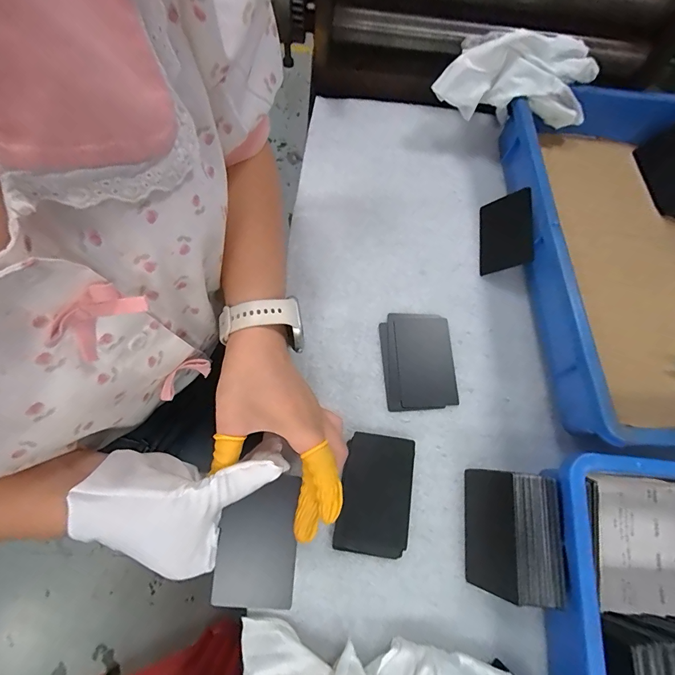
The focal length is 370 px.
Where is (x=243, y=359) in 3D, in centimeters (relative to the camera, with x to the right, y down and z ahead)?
(-6.6, 1.5, 25.9)

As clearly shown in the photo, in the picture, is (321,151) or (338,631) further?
(321,151)

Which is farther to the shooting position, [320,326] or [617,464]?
[320,326]

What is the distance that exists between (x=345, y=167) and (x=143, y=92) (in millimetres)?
278

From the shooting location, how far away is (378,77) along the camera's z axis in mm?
434

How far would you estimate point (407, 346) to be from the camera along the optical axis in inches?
13.89

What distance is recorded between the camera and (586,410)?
282 millimetres

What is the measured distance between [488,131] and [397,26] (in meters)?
0.15

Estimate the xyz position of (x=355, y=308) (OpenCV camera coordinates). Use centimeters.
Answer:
(1.8, -2.8, 36.2)

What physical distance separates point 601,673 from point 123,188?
0.39 meters

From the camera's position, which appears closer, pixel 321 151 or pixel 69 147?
pixel 69 147

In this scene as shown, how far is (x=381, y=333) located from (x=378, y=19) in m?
0.34

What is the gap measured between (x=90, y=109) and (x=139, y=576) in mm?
1067

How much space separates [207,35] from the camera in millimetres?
197

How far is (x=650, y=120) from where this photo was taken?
403 mm

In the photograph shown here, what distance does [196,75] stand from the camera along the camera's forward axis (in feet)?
0.68

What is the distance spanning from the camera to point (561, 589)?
253mm

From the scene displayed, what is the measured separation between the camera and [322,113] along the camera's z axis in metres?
0.44

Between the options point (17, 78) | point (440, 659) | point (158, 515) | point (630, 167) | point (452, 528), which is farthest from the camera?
point (630, 167)

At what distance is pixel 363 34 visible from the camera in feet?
1.32

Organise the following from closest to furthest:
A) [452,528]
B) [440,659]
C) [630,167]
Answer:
[440,659] < [452,528] < [630,167]

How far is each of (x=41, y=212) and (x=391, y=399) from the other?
0.903 ft

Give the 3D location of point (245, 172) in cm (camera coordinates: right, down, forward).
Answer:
(-7.4, -13.4, 30.0)
